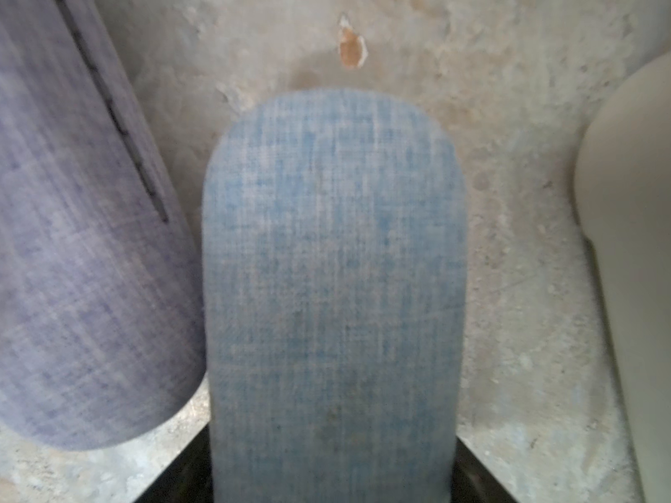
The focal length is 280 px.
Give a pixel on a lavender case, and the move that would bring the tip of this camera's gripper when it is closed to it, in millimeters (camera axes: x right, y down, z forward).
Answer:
(54, 260), offset (-52, -54, -38)

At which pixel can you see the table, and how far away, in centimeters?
[520, 305], 10.1 centimeters

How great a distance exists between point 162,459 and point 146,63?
0.12 m

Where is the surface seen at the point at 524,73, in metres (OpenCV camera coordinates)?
(0.058, -0.050, 0.092)

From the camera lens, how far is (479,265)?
98 mm

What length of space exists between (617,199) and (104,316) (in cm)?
12.9

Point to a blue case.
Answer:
(332, 283)

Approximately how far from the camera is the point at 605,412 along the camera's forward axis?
0.11m

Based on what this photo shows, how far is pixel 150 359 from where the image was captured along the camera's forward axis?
6.1 cm

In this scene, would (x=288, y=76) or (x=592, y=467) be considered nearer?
(x=288, y=76)

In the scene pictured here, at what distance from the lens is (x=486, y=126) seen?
9.3cm

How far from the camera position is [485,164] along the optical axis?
9.5cm

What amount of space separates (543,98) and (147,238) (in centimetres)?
11.8

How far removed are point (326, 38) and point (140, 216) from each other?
7.0 centimetres

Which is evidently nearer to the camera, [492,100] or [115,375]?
[115,375]

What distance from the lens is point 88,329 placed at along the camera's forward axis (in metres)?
0.06

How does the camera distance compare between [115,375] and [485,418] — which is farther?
[485,418]

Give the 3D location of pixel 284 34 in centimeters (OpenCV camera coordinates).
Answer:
(-1.5, -5.9, 8.6)

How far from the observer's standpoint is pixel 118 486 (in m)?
0.10

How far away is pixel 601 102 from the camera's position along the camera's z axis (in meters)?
0.10
